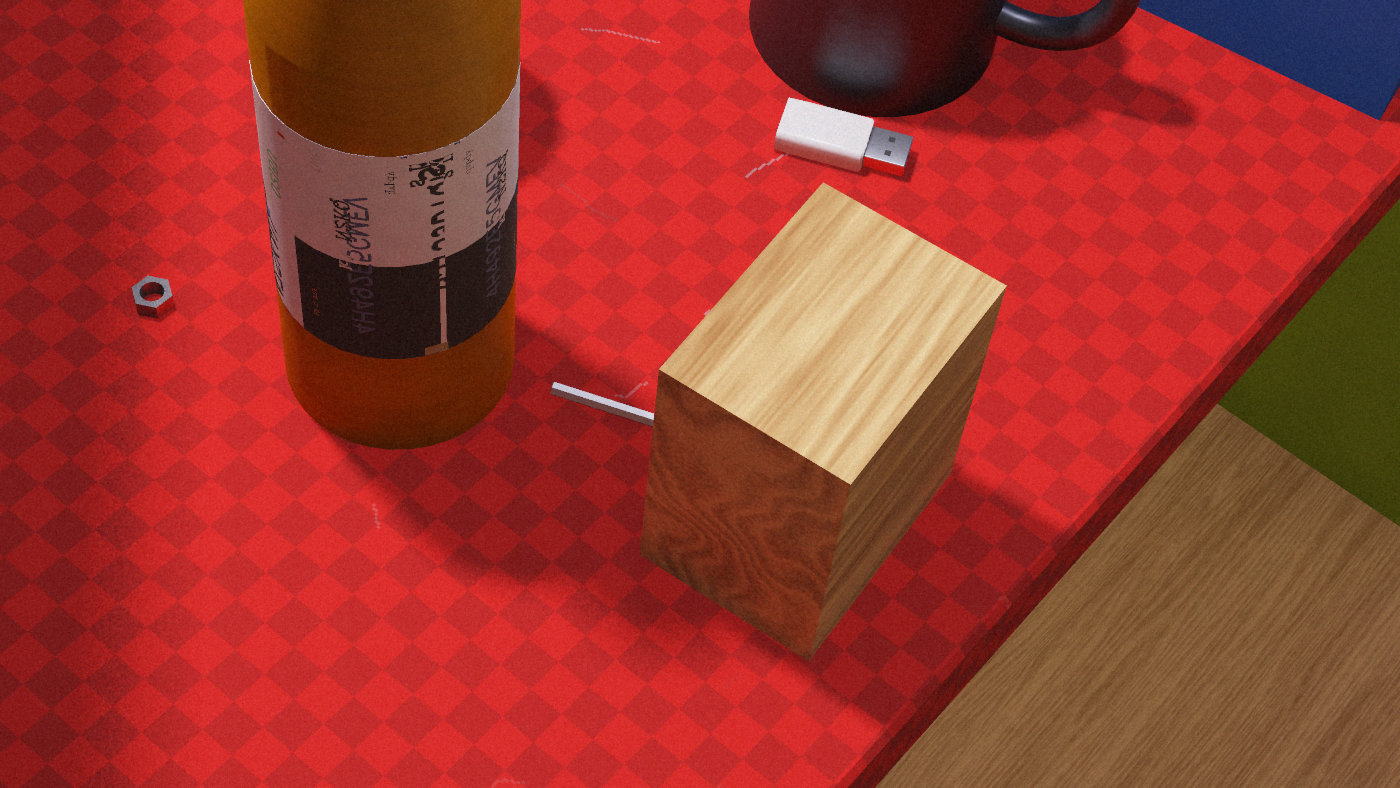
How much distance separates the camera from the point at column 847, row 13, in mm?
The depth is 653 mm.
How much distance separates the camera from the block at column 814, row 417, in mm?
The depth is 524 mm.
How much distance separates the camera from the point at column 853, row 538, in mm?
The depth is 548 mm.
